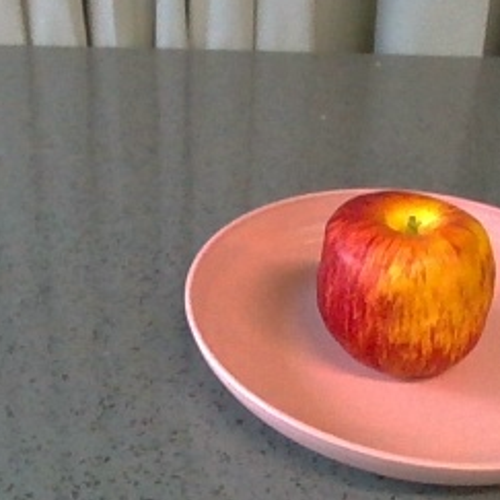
If this photo were flipped top-to-bottom, on which side would the apple appear, left or right?
=> right
Which side edge, left or right, would the apple leave the frame through if it took the shortest horizontal path out?
=> right
